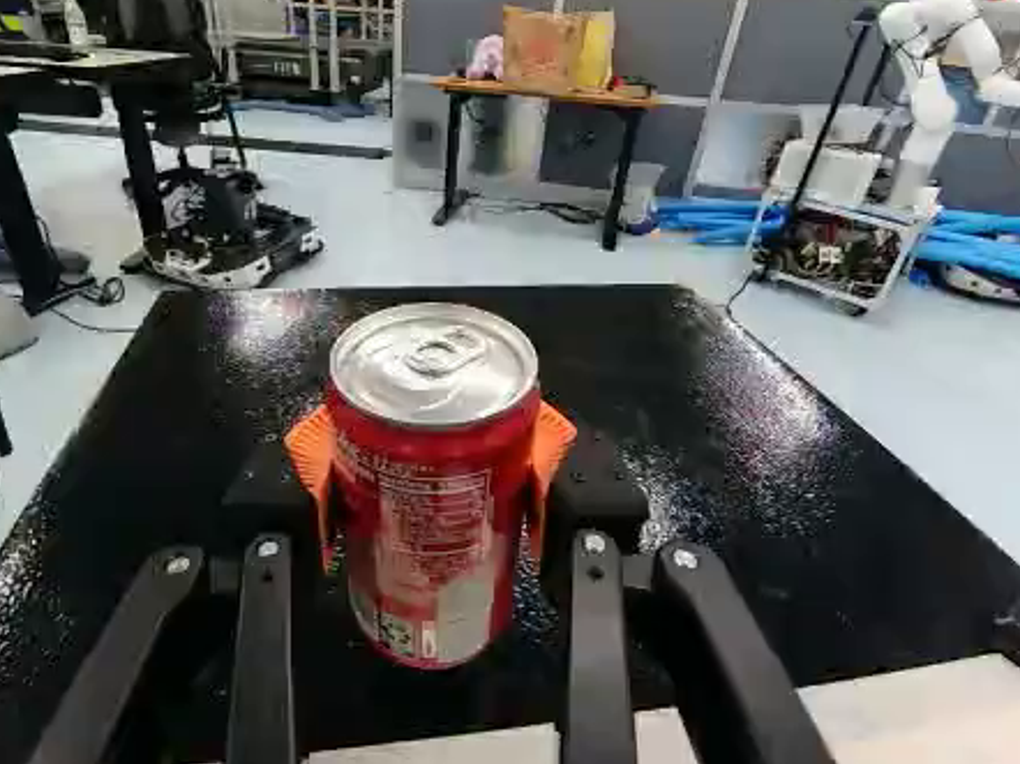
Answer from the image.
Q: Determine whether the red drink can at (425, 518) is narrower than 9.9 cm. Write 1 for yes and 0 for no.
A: 1
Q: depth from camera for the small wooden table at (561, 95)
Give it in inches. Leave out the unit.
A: 90.4
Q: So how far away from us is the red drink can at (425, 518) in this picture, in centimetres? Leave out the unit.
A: 14.7
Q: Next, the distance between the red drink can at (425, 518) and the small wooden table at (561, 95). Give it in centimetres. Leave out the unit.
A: 242.7
